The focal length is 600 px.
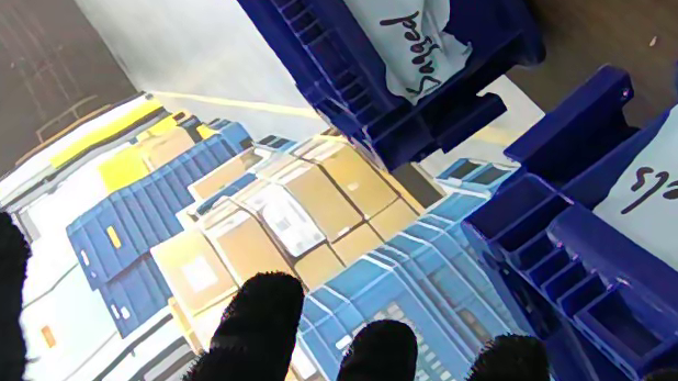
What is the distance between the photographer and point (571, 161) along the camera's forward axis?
297 mm

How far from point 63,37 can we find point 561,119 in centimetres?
71.4

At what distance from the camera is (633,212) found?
257 millimetres

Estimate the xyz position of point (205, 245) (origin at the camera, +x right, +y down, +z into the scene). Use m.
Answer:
(-0.134, 0.055, 0.594)

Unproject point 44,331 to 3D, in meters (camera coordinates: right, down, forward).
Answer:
(-0.298, 0.142, 0.588)

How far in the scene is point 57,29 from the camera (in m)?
0.803

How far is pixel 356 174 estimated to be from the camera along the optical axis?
62.0 cm

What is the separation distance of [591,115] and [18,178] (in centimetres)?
64.0

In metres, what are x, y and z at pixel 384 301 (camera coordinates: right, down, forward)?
(0.040, 0.099, 0.539)

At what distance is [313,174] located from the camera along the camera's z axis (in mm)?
624

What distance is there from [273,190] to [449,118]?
252mm

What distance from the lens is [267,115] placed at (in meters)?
0.680

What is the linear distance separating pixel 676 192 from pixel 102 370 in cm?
50.1

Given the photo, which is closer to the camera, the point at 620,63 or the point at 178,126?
the point at 620,63

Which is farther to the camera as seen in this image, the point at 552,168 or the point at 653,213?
the point at 552,168

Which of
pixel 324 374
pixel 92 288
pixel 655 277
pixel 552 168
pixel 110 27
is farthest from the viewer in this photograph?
pixel 110 27

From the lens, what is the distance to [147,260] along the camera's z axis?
1.970ft

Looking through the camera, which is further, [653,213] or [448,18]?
[448,18]

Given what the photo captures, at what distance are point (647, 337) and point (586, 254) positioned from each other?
3.8cm

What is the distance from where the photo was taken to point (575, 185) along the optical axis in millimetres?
264

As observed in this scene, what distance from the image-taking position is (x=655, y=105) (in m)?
0.367

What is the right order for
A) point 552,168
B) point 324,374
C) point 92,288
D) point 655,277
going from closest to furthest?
point 655,277 < point 552,168 < point 324,374 < point 92,288

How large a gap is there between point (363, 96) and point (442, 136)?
6.3 cm
